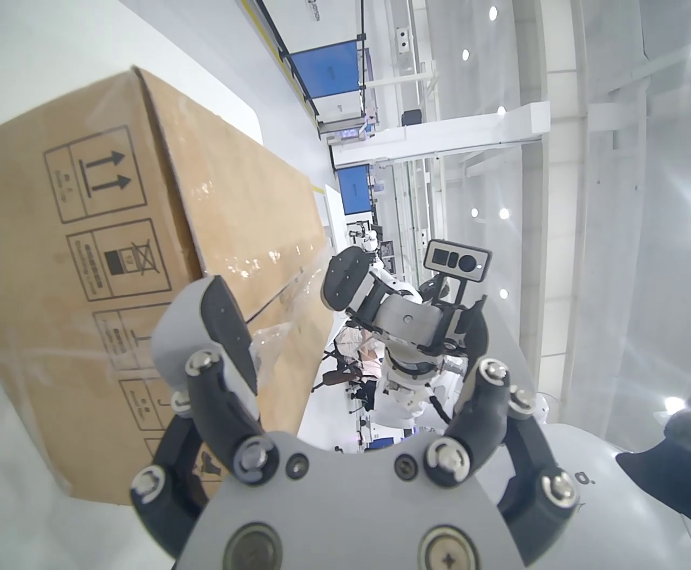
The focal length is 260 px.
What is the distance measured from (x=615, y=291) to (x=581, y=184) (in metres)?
1.732

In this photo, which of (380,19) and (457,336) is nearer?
(457,336)

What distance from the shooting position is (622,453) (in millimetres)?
356

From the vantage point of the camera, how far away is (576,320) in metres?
4.391

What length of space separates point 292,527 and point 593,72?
5.276 m

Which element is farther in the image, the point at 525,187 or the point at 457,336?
the point at 525,187

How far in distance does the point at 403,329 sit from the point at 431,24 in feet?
21.257

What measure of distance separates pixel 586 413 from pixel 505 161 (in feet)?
16.117

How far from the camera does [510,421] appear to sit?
7.5cm

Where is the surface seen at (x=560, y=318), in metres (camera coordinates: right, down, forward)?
(3.752, 0.602, 4.534)

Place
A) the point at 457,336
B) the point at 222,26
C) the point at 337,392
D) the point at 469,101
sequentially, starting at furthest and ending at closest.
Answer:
1. the point at 469,101
2. the point at 337,392
3. the point at 222,26
4. the point at 457,336

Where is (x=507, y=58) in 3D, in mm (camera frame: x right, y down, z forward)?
(2442, -3580, 3787)

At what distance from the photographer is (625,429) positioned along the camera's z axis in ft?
12.299

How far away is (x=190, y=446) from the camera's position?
2.88 inches

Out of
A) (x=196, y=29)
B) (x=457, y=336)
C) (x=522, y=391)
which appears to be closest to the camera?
(x=522, y=391)

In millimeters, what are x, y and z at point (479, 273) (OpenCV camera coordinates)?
(131, -11, 265)

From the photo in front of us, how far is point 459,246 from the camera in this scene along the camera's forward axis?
0.899 ft

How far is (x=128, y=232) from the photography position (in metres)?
0.108

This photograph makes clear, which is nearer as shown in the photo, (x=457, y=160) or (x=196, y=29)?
(x=196, y=29)

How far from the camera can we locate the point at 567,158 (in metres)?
3.709

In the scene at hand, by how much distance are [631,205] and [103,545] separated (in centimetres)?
521.5

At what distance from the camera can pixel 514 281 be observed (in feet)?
16.876
